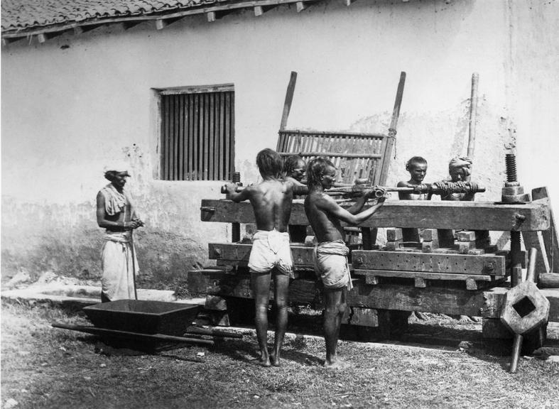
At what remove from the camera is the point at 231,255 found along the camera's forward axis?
7625 mm

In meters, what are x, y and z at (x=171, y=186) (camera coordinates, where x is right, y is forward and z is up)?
(-1.59, 10.81, 0.27)

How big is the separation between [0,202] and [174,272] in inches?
115

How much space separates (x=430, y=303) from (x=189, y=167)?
5.16 meters

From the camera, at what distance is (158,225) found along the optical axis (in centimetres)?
1091

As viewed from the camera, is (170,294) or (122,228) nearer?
(122,228)

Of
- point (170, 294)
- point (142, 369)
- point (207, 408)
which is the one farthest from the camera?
point (170, 294)

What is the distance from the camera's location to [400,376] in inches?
238

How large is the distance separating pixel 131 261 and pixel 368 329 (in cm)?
278

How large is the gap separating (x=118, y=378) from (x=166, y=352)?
0.86m

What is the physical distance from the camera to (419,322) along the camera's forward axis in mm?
8461

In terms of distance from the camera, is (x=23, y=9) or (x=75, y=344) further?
(x=23, y=9)

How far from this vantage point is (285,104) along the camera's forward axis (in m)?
9.62

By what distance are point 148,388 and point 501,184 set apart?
16.5 feet

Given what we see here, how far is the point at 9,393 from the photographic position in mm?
5691

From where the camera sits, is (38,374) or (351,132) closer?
(38,374)

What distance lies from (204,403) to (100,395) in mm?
823

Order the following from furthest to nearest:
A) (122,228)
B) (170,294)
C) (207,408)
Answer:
(170,294), (122,228), (207,408)

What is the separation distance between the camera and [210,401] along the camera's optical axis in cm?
547

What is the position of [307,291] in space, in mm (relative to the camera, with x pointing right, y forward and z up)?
(280, 7406, -879)

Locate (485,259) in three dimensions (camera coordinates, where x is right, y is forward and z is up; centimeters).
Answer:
(185, 657, -49)

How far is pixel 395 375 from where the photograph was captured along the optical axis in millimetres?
6094

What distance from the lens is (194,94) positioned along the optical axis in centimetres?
1089
